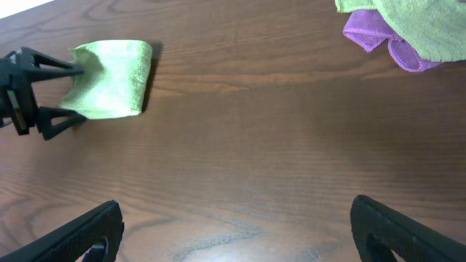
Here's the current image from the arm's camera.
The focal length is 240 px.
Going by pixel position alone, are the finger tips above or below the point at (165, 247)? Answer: above
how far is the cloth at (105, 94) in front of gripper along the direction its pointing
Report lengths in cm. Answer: approx. 29.3 cm
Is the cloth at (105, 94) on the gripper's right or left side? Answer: left
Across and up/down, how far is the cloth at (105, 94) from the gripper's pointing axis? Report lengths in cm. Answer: 20.3 cm left / 3.4 cm down
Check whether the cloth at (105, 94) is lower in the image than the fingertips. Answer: no
